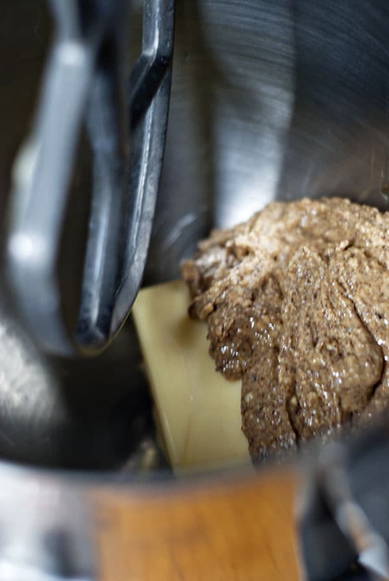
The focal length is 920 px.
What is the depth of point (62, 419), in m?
0.419
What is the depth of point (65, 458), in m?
0.412
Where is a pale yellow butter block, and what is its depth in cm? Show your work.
Position in the image: (188, 383)
Edges: (153, 287), (218, 465)
Size in pixels = sqrt((218 - 153)^2 + (465 - 287)^2) = 189 px
Physical size: about 8.5 cm
Distance = focal length * physical size / size in pixels = 920 * 8.5 / 189 = 41.4 cm
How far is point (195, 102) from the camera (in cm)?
44.2
